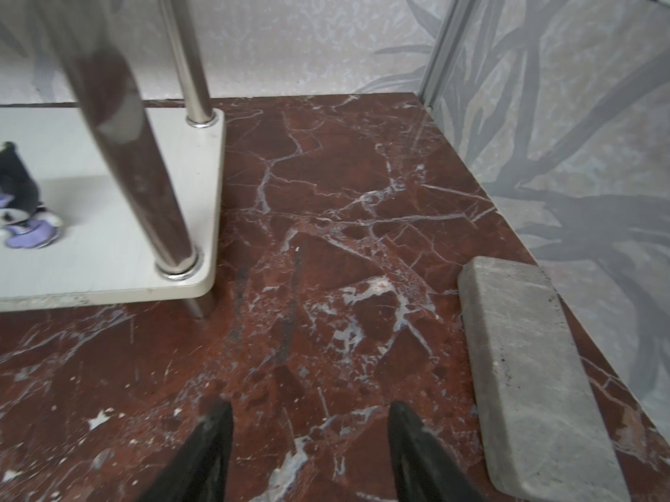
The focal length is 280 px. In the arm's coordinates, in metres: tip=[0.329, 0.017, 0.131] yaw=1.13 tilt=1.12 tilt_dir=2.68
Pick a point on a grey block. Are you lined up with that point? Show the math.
Grey block: at (533, 370)
Where the gripper would land if lowered straight down: (296, 451)
Error right in the image ~ 0.165 m
Error up in the image ~ 0.041 m
Image right, in the arm's axes = (cos(yaw), sin(yaw)) = (cos(1.13), sin(1.13)) = (0.427, 0.904)
Image up, in the arm's axes = (-sin(yaw), cos(yaw)) = (-0.904, 0.427)
Move = error right * image right + error up * image up = 0.165 * (0.427, 0.904) + 0.041 * (-0.904, 0.427) = (0.033, 0.167) m
New position = tip + move = (0.329, 0.017) + (0.033, 0.167) = (0.362, 0.184) m
Length of the move = sqrt(0.033**2 + 0.167**2) = 0.170 m
Lined up (within 0.02 m)? 0.170 >= 0.02, so no
